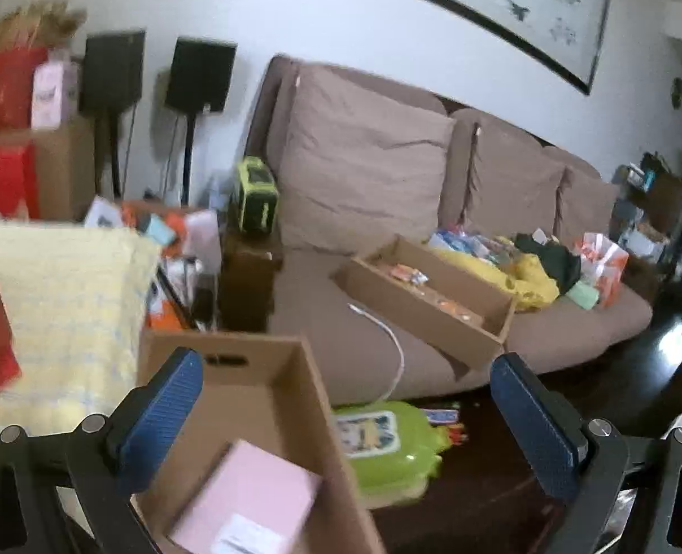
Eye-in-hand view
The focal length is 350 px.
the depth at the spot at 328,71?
approx. 0.904 meters
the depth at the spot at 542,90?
approx. 1.332 meters
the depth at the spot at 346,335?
approx. 0.697 meters
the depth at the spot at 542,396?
approx. 0.082 meters
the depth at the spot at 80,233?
approx. 0.426 meters
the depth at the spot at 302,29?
approx. 0.965 meters
